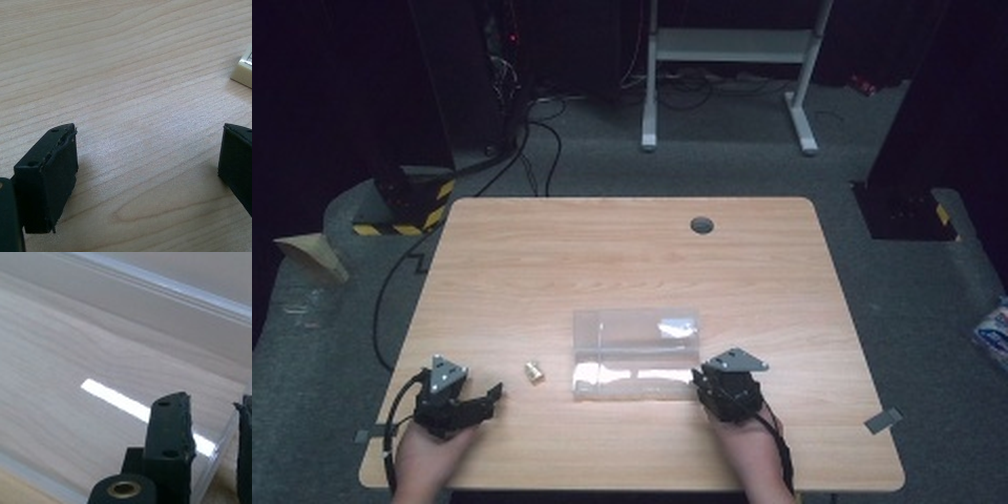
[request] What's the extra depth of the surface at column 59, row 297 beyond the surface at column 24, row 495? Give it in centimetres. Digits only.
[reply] 4.5
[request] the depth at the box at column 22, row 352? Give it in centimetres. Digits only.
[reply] 14.9
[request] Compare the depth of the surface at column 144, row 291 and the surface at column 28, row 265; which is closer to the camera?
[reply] surface at column 144, row 291
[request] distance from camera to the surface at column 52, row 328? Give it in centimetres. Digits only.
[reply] 15.3
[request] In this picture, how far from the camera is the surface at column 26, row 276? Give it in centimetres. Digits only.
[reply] 16.8
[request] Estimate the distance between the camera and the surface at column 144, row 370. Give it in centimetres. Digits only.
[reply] 13.7
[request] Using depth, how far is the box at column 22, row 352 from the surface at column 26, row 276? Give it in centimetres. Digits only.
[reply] 3.6
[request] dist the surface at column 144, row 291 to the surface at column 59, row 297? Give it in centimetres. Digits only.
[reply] 3.9
